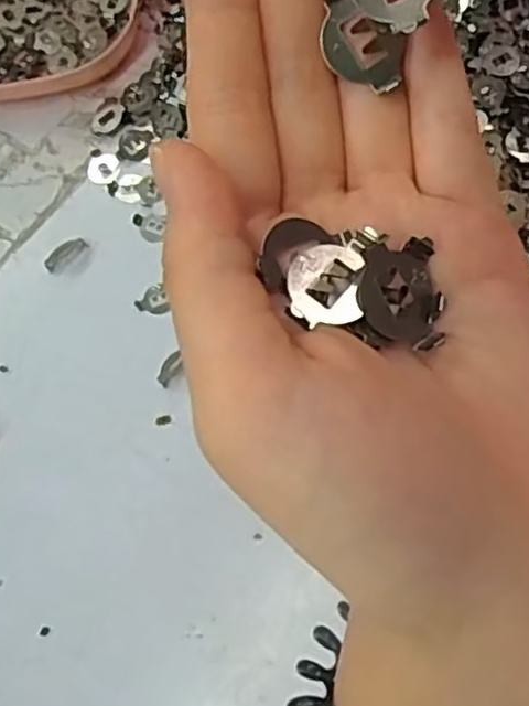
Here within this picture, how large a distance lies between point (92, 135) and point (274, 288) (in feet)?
0.991

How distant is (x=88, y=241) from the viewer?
386 millimetres

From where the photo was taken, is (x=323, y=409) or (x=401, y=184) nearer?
(x=323, y=409)

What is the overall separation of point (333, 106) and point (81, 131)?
29.3 cm

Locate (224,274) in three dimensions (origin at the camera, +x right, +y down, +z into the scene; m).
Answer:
(-0.006, -0.013, 0.120)

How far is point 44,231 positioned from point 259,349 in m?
0.305

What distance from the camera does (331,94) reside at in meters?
0.144

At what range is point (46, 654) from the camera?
0.337m

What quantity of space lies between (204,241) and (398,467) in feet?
0.158

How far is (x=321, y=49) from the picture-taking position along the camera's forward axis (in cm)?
14.1

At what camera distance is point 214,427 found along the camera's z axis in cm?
11.7

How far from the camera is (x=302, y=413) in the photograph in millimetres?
111

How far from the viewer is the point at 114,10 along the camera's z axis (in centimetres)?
41.6

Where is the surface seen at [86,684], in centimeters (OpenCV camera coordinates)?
(-7.1, 13.6, 33.0)

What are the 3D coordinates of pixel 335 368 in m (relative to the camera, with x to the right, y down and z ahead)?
(0.012, 0.002, 0.116)

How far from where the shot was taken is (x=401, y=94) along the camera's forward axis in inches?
5.64

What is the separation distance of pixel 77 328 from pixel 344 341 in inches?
10.79

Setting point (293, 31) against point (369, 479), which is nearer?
point (369, 479)

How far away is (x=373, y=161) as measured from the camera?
0.474 feet
